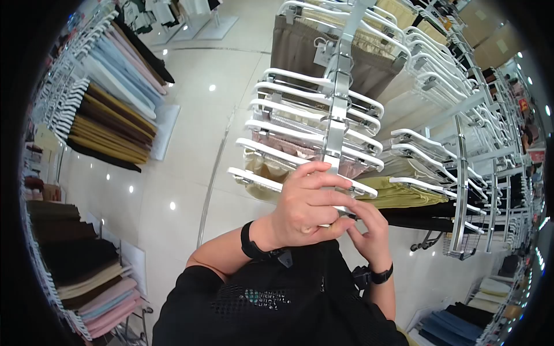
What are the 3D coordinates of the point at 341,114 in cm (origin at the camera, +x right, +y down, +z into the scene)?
(8.7, -10.3, 27.1)

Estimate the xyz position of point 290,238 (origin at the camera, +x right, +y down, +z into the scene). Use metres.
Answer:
(0.002, 0.081, 0.227)

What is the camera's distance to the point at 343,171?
0.48 meters

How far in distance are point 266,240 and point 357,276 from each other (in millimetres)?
233

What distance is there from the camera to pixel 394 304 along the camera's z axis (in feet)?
1.05

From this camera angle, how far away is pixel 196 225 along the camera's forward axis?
53.31 inches

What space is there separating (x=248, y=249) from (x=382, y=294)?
341 mm

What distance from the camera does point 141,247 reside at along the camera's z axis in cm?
117.2

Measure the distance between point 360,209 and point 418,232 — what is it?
1931 mm

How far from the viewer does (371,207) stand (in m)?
0.34

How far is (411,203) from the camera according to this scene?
1.826ft

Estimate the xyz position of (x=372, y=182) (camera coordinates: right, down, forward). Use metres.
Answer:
(0.268, 0.016, 0.522)

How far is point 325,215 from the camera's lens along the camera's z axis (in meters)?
0.21

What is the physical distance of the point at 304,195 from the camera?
0.728 ft

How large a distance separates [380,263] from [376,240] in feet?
0.22

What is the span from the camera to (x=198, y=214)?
1401mm

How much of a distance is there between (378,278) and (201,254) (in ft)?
1.31
